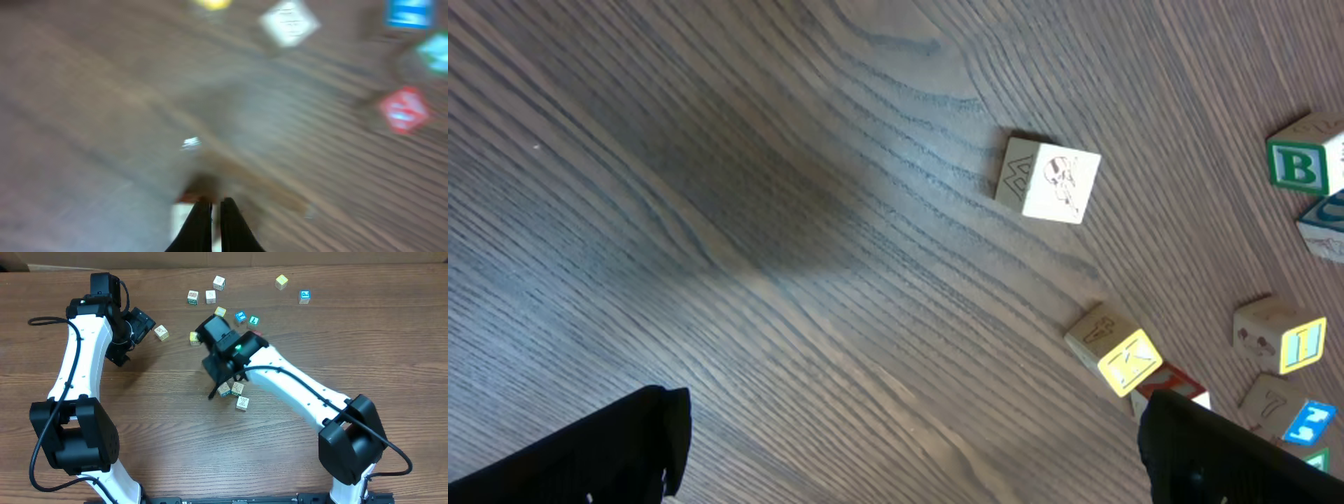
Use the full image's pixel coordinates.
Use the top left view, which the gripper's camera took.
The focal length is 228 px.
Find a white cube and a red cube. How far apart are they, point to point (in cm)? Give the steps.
White cube: pixel (289, 20), depth ≈ 20.2 cm
Red cube: pixel (404, 110), depth ≈ 19.1 cm
Offset across the image ≈ 12.5 cm
Depth offset = 20.2 − 19.1 = 1.1 cm
Total distance = √(offset across the image² + depth offset²) = √(12.5² + 1.1²) = 12.5 cm
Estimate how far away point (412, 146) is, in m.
0.207
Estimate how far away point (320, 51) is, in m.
0.204
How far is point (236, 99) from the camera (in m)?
0.205
